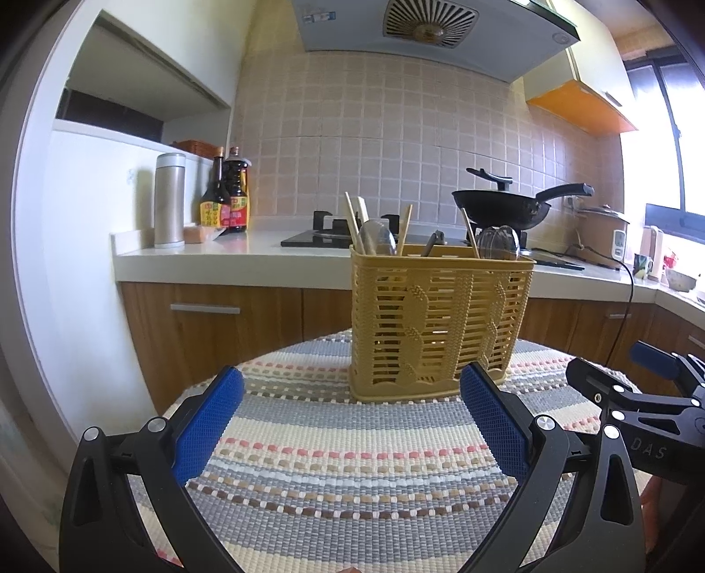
> Under 20 centimetres from the camera, point [150, 302]? (yes/no)
No.
> For this image, determine the depth of point [180, 89]. Report lengths in centimetres.
I'd say 54.9 centimetres.
> Give the depth of point [282, 407] relative to the camera. Report lengths in centimetres.
I'd estimate 24.2 centimetres.
> Is point [417, 91] nearer to the point the photo was taken from than point [361, 510]? (yes/no)
No.
